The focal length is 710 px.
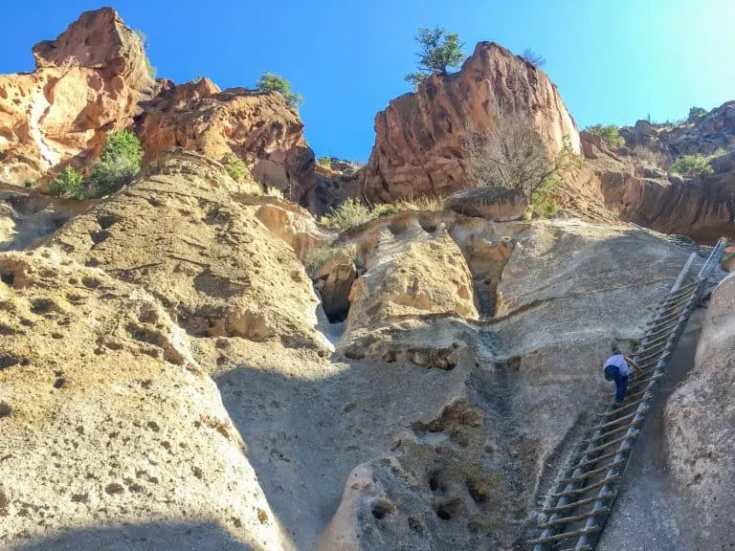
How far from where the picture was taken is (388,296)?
476 inches

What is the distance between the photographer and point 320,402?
901cm

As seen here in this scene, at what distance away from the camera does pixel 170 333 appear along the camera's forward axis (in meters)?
7.91

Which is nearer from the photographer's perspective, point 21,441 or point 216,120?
point 21,441

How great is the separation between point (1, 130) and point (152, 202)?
11531 mm

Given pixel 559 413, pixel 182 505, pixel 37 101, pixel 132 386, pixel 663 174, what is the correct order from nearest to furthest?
pixel 182 505, pixel 132 386, pixel 559 413, pixel 37 101, pixel 663 174

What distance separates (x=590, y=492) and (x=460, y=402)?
2021 millimetres

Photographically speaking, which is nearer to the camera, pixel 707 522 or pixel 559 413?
pixel 707 522

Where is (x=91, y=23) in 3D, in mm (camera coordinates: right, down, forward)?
(-11178, -10210, 28750)

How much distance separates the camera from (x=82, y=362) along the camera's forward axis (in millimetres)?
6895

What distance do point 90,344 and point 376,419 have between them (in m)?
3.44

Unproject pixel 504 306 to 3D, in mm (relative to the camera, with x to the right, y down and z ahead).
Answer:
(2405, 545, 12438)

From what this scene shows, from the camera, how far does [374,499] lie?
6.87 meters

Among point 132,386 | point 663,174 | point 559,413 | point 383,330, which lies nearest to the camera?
point 132,386

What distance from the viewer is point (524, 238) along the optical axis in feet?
48.9

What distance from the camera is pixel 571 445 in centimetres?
791

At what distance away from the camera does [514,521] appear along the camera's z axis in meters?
7.19

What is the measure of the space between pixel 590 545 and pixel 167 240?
7937 millimetres

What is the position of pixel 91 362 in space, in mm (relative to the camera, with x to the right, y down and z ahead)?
(-2696, 846, 6934)

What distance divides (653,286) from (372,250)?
6.03 meters

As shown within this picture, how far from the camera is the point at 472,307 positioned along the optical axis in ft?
43.1

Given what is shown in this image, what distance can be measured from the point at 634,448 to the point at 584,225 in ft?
29.4

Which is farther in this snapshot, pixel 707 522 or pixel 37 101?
pixel 37 101
